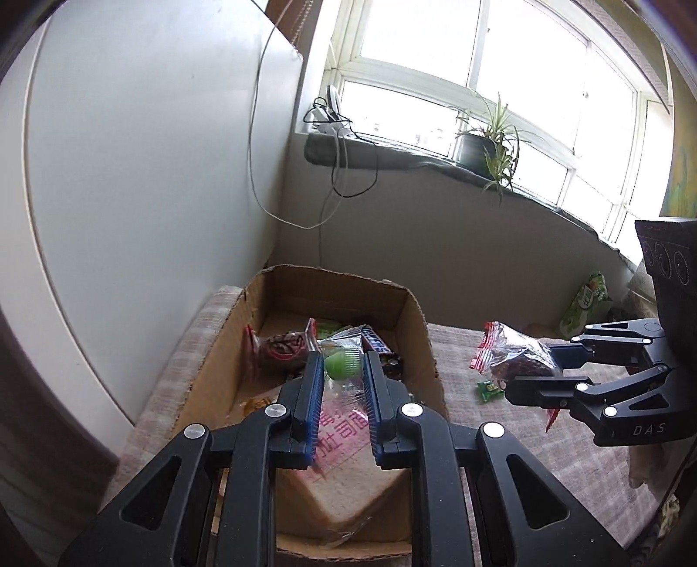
Need the farther of the surface at (334, 472) and the surface at (193, 436) from the camera.
Answer:
The surface at (334, 472)
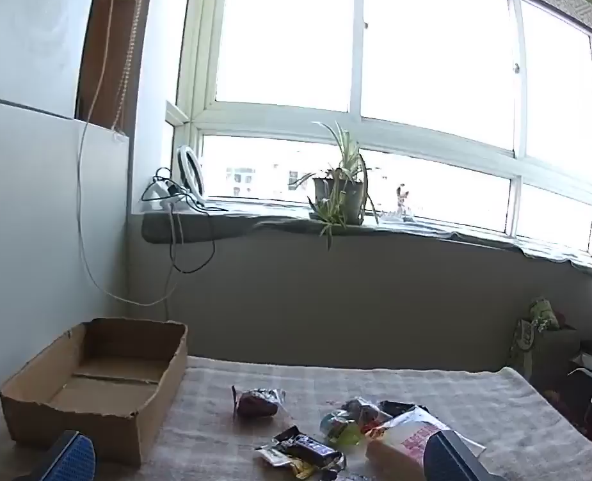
Need the farther of the surface at (102, 216) and the surface at (364, 346) from the camera.
Answer:
The surface at (364, 346)
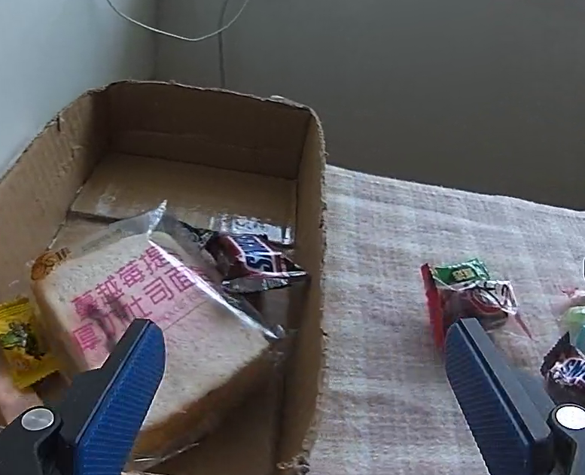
Need the farther of the surface at (310, 178) and the surface at (144, 279) from the camera.
Answer:
The surface at (310, 178)
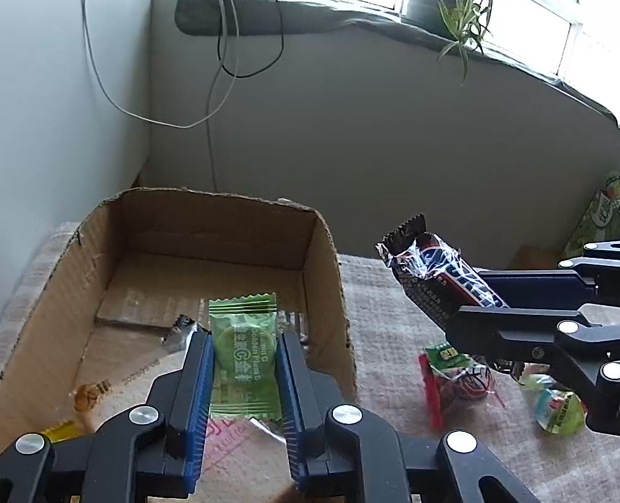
Need the farther of the surface at (454, 81) and the surface at (89, 301) from the camera.
Answer:
The surface at (454, 81)
